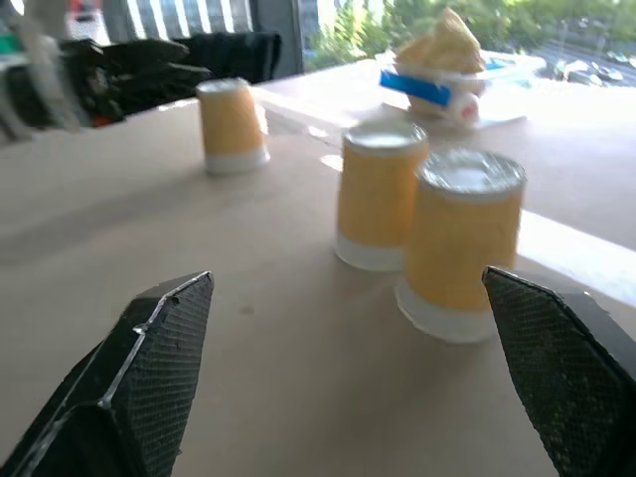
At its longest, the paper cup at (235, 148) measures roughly 0.093 m.
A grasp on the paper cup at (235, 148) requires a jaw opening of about 0.060 m.
